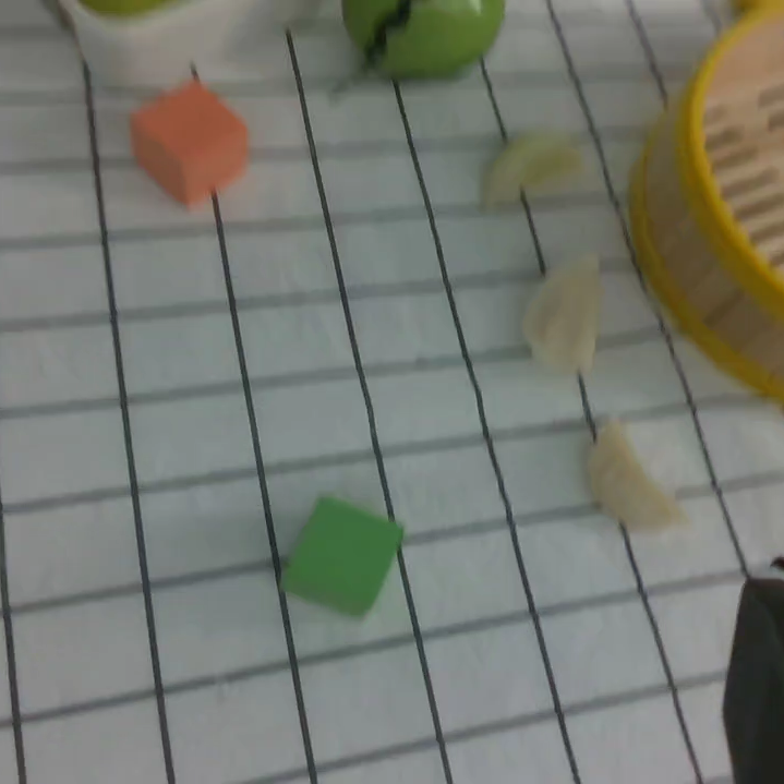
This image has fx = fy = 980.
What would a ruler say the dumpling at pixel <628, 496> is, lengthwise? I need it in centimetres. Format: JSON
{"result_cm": 4.6}
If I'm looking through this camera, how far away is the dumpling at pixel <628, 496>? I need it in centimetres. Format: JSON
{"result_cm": 43.4}
